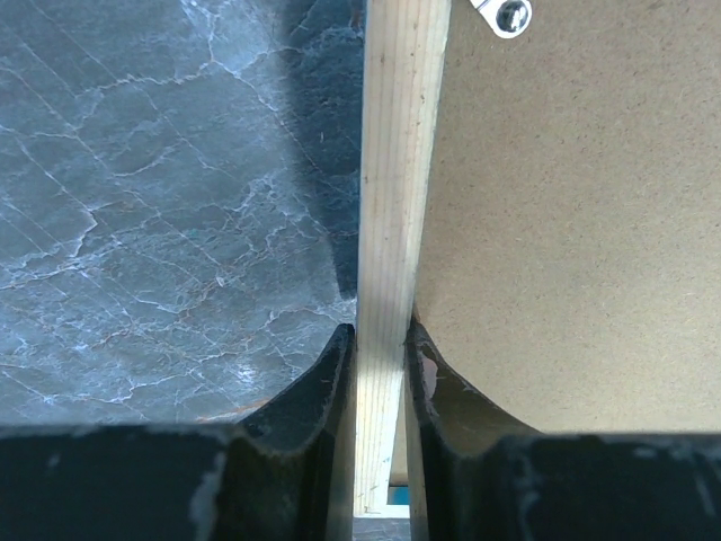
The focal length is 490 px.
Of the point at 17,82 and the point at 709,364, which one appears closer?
the point at 17,82

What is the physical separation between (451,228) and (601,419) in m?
0.118

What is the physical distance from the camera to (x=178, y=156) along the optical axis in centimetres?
12.2

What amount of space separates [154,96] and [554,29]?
0.088 m

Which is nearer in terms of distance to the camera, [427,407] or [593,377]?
[427,407]

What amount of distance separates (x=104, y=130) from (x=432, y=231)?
0.084 meters

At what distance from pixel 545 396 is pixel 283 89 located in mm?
144

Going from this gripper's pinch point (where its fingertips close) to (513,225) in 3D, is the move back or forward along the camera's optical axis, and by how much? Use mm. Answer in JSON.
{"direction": "back", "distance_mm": 19}

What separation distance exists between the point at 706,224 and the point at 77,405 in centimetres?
22.5

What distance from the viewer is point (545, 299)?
0.486ft

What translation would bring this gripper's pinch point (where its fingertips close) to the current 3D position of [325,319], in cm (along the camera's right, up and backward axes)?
(-1.8, 0.3, -1.1)

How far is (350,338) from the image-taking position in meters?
0.126

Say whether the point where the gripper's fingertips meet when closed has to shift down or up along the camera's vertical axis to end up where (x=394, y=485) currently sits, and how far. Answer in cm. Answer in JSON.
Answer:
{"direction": "down", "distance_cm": 7.5}

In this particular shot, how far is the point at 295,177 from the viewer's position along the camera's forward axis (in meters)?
0.125

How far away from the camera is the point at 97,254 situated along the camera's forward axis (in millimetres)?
143

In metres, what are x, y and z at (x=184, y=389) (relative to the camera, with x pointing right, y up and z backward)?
(-0.066, -0.045, -0.187)

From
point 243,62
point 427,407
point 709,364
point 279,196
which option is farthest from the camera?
point 709,364

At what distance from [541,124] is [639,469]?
96 mm

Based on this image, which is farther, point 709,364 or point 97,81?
point 709,364

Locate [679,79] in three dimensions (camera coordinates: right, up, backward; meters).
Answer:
(0.070, 0.042, -0.103)

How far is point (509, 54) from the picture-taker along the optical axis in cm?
10.2

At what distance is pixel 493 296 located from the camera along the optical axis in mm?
148

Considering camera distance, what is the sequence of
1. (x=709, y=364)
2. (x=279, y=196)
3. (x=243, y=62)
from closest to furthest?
(x=243, y=62)
(x=279, y=196)
(x=709, y=364)

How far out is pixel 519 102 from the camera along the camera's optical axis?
0.355 ft

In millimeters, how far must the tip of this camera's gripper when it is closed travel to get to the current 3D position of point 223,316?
52

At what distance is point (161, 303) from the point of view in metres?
0.156

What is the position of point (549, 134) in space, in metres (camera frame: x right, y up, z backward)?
(0.045, 0.032, -0.113)
